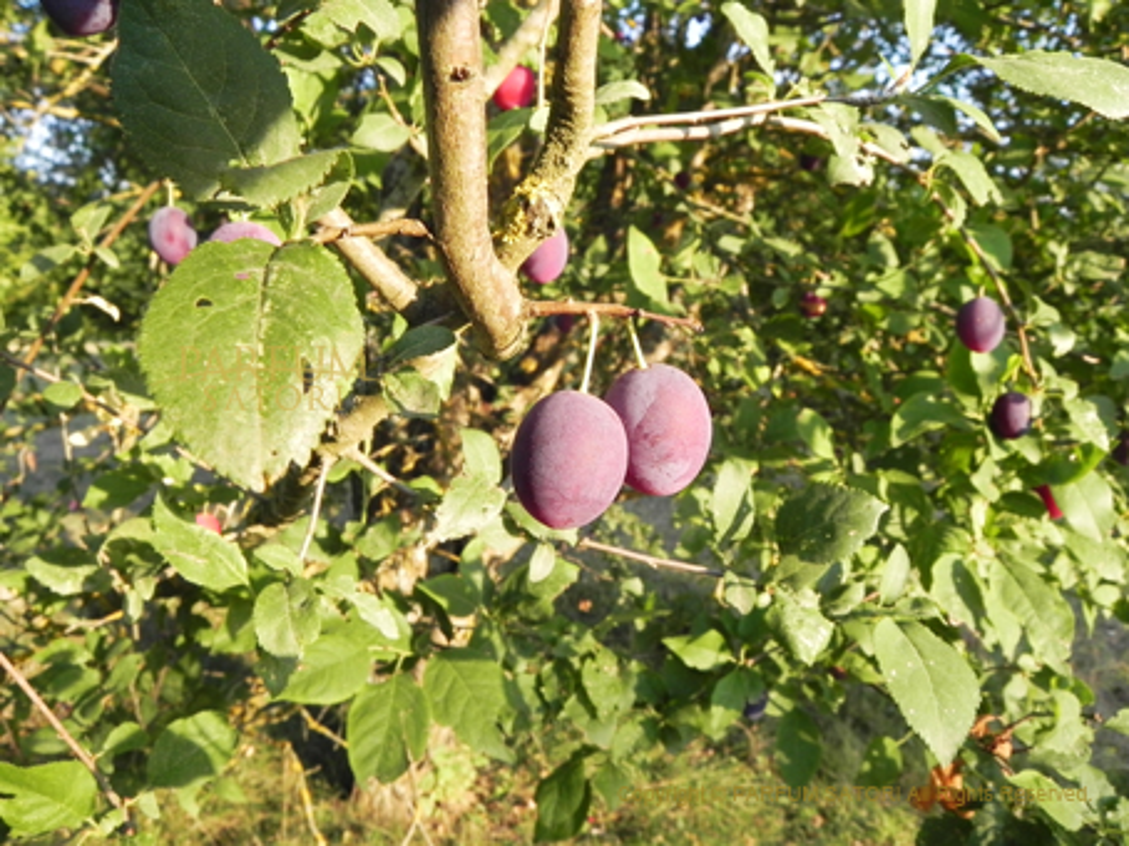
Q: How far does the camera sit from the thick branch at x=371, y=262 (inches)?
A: 11.9 inches.
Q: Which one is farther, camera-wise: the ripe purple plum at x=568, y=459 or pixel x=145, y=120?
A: The ripe purple plum at x=568, y=459.
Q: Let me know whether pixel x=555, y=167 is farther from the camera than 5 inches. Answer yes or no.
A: Yes.
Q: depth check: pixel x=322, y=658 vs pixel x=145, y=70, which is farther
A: Pixel x=322, y=658.
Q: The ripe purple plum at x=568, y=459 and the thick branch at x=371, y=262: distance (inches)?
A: 3.5 inches.
